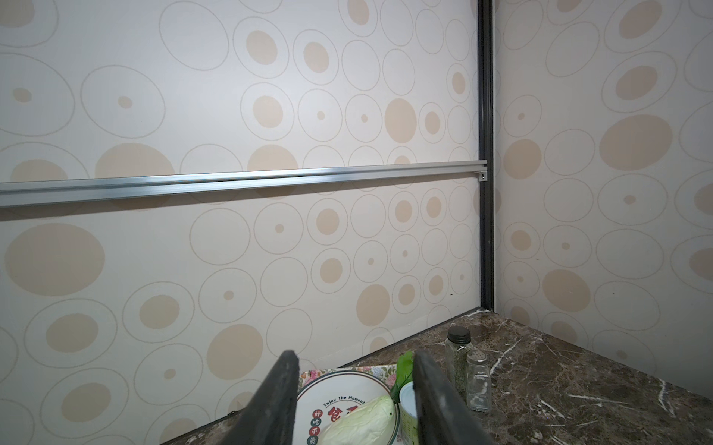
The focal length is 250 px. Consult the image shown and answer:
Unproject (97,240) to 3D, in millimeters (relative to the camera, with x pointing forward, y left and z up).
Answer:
(399, 420, -27)

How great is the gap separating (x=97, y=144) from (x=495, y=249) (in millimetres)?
994

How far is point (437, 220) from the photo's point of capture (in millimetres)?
753

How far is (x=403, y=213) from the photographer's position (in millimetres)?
691

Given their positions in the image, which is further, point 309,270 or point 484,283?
point 484,283

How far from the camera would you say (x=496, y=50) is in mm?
759

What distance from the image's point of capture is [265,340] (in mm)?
539

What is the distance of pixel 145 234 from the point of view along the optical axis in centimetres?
42.8

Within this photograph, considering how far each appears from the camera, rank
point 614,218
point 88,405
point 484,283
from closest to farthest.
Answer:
1. point 88,405
2. point 614,218
3. point 484,283

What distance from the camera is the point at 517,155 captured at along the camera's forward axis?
74.0 centimetres

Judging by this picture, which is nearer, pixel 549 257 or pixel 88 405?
pixel 88 405

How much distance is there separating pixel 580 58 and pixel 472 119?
0.855 ft

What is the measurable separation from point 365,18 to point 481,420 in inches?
31.78

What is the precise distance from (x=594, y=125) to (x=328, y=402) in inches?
31.85

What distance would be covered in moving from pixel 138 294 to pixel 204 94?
0.351 metres

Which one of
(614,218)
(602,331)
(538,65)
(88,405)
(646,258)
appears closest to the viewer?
(88,405)

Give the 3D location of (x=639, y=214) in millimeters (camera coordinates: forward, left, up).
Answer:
(537, -598, 17)

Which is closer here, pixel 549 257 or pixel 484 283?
pixel 549 257

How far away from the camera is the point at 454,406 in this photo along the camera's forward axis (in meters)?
0.067

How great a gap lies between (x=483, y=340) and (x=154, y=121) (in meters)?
0.830

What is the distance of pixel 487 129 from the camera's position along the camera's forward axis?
2.589ft

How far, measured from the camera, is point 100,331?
408 mm

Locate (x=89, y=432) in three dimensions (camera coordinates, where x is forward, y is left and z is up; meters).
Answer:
(0.405, 0.441, -0.324)
